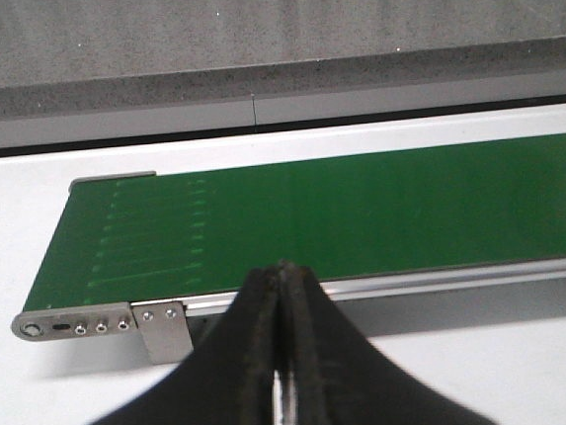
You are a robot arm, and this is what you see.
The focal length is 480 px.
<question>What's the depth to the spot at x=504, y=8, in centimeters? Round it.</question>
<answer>That's 59 centimeters.</answer>
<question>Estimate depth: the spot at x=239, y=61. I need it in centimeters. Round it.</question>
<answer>59 centimeters.</answer>
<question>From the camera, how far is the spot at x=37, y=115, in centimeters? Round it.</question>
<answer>Looks like 59 centimeters.</answer>
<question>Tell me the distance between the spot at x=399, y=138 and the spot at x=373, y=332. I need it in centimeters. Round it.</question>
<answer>Roughly 31 centimeters in a straight line.</answer>
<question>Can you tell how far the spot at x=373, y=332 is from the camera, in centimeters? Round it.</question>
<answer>The camera is 39 centimeters from the spot at x=373, y=332.</answer>
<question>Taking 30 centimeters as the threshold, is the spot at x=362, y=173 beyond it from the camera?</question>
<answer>Yes</answer>
